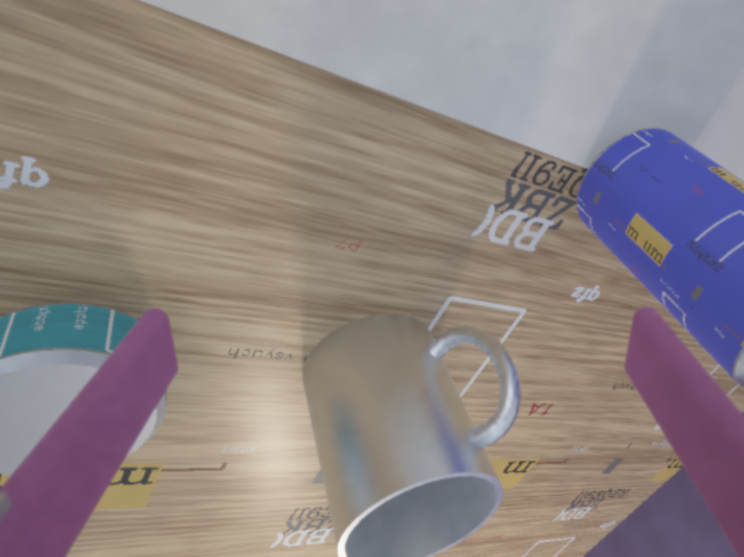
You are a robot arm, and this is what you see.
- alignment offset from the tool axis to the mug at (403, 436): Right by 1 mm and down by 118 mm
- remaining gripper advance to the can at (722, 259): 99 mm
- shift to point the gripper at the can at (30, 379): Left by 147 mm and down by 72 mm
